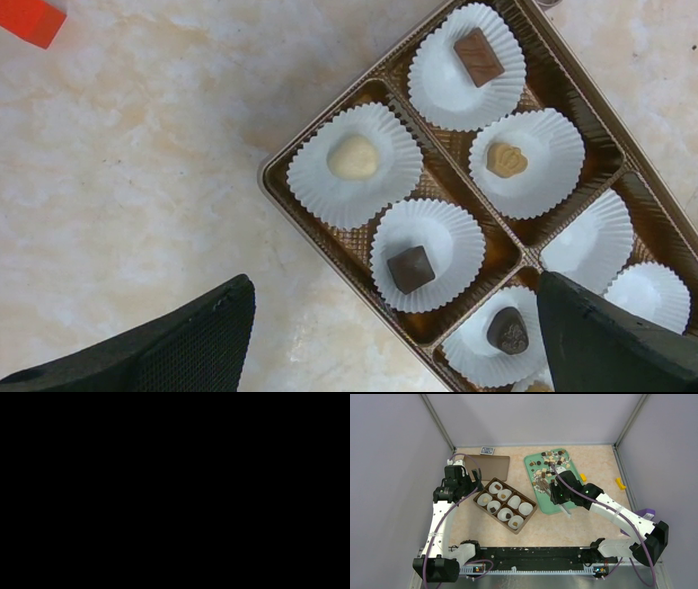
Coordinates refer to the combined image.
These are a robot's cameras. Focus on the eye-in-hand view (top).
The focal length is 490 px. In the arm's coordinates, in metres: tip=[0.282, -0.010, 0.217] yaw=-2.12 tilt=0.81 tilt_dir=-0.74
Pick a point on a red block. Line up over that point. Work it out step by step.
Red block: at (24, 14)
Going straight down, the gripper lands at: (341, 231)
Gap right in the picture ≈ -0.179 m
Gap up in the picture ≈ 0.126 m
Picture right, in the arm's axes = (cos(yaw), sin(yaw)) = (cos(-2.12), sin(-2.12)) = (-0.522, -0.853)
Picture up, in the arm's axes = (-sin(yaw), cos(yaw)) = (0.853, -0.522)
Move = gap right × picture right + gap up × picture up = -0.179 × (-0.522, -0.853) + 0.126 × (0.853, -0.522) = (0.201, 0.087) m
Target = tip + move = (0.282, -0.010) + (0.201, 0.087) = (0.483, 0.077) m
Length of the move = √(0.201² + 0.087²) = 0.219 m
Lined up before moving (within 0.02 m)? 0.219 ≥ 0.02, so no
